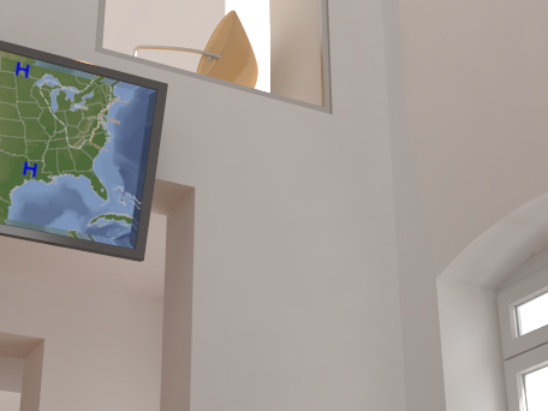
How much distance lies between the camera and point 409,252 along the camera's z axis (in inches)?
210

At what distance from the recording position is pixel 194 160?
5067mm

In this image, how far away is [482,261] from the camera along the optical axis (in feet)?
16.5

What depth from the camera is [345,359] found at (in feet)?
16.5

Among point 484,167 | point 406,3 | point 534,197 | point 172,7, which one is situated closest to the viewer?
point 534,197

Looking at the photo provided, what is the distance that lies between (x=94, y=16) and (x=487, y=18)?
73.9 inches

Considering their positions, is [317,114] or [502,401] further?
[317,114]

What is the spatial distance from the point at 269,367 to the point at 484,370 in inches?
40.1

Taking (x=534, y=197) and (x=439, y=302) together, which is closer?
(x=534, y=197)

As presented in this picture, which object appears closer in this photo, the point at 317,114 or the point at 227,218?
the point at 227,218

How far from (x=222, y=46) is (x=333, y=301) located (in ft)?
4.67

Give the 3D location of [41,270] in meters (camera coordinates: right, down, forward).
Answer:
(-1.53, 0.43, 6.95)

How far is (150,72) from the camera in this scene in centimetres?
515

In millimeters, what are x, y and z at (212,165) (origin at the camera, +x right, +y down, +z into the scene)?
(-297, -192, 5105)

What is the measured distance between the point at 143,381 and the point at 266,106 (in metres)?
2.58

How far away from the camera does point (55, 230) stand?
4.50 m

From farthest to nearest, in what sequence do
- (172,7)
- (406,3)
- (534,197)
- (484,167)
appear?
(406,3), (172,7), (484,167), (534,197)

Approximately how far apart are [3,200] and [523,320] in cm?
255

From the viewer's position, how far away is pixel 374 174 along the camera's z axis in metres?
5.57

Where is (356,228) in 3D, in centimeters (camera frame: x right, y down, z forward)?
(41, 12, 537)

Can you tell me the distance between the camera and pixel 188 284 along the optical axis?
4.85m

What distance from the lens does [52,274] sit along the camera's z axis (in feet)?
23.0

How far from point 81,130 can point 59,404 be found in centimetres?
279
